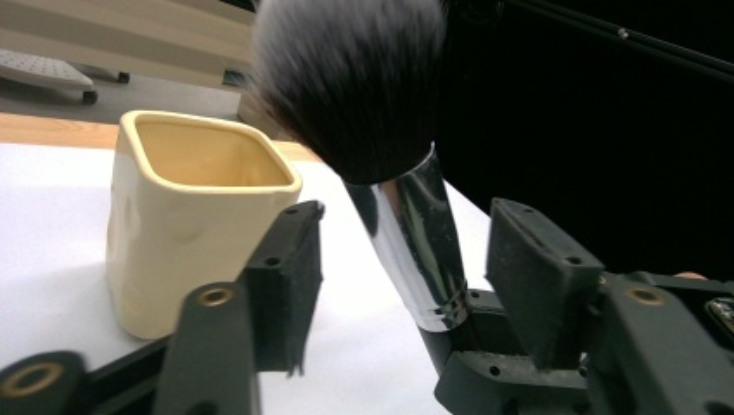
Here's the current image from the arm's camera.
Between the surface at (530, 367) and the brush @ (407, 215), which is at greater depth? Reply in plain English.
Out of the surface at (530, 367) and the brush @ (407, 215), the one further from the camera is the surface at (530, 367).
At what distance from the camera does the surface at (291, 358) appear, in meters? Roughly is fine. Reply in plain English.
Seen from the camera, the surface at (291, 358) lies at a depth of 0.07 meters.
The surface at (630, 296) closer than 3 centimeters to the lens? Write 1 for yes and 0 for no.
0
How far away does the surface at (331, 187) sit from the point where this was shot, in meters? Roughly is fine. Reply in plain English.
Along the camera's viewing axis, the surface at (331, 187) is 0.47 meters out.
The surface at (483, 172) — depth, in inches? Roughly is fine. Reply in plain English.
The distance from the camera to the surface at (483, 172) is 56 inches.
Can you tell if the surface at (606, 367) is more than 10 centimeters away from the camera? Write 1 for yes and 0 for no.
0
